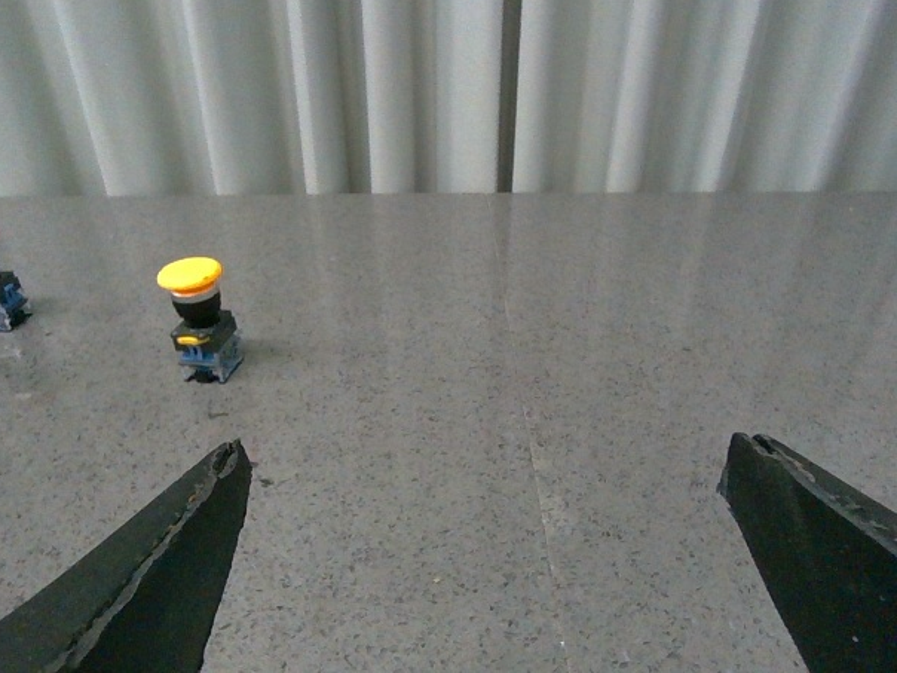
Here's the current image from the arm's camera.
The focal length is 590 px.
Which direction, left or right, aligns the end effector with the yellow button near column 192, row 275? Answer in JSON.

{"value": "left"}

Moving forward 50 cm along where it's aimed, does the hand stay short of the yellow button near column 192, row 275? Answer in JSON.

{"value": false}

